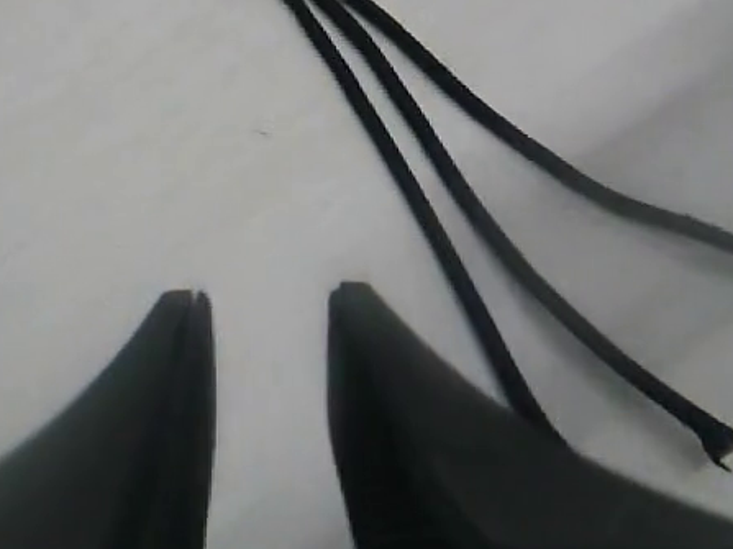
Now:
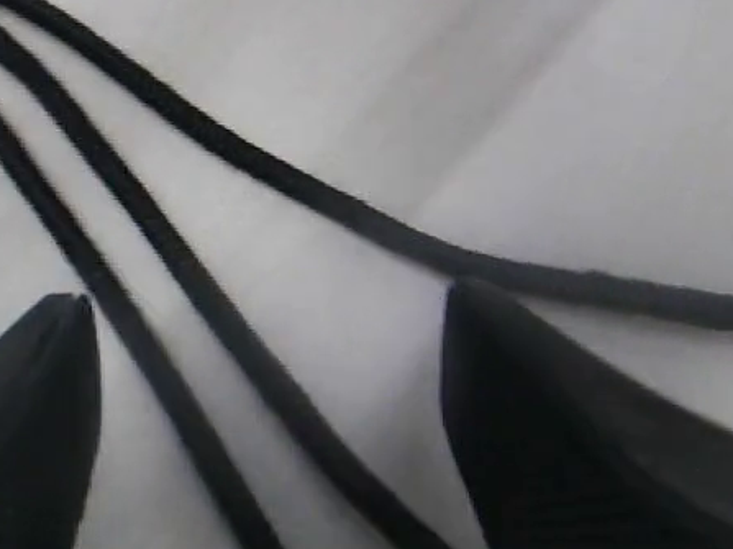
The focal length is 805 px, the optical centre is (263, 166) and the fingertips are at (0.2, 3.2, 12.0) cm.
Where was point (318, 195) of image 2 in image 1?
[536, 152]
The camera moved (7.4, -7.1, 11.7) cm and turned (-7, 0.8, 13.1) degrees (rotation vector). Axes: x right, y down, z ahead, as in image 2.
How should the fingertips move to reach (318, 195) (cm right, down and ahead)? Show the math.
Same point in image 1: (536, 152)
Lens distortion: small
With the camera's turn undone = (536, 152) rotated by (7, -0.8, -13.1) degrees = (506, -7)
Parallax in y = -7 - 195 = -202 px
Pixels from centre = -7 - 166 = -173 px
Depth = (focal length * move down - pixels from centre * move ahead) / parallax = (805 * (-7.1) - (-173) * 11.7) / (-202) = (-5715.5 - (-2024.1)) / (-202) = -3691.4 / (-202) = 18.3 cm
Right of the camera = (x - centre x) * depth / focal length = (318 - 263) * 18.3 / 805 = 1.3 cm
Down from the camera = (y - centre y) * depth / focal length = (195 - 166) * 18.3 / 805 = 0.7 cm
From the fingertips = (right, down, depth) - fingertips = (1.3, 0.7, 18.3) - (0.2, 3.2, 12.0) = (1.1, -2.5, 6.3) cm
Between the fingers? no
